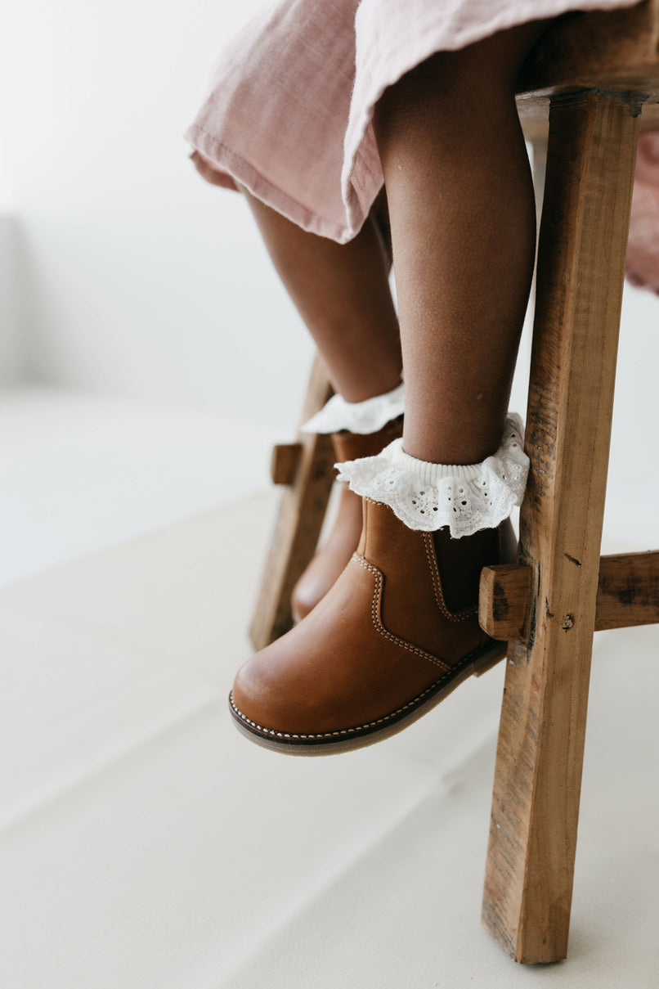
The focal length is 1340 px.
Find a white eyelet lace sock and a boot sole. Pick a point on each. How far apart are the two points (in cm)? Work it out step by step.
White eyelet lace sock: pixel (445, 485), depth ≈ 66.2 cm
Boot sole: pixel (374, 727), depth ≈ 69.4 cm
Difference in the image plane ≈ 13.0 cm
Depth difference = 69.4 − 66.2 = 3.2 cm
Distance = √(difference in the image plane² + depth difference²) = √(13.0² + 3.2²) = 13.4 cm
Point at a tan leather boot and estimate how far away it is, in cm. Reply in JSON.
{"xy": [375, 642], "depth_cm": 69.4}
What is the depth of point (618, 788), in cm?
83.4
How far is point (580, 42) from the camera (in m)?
0.586
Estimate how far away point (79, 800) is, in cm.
82.9
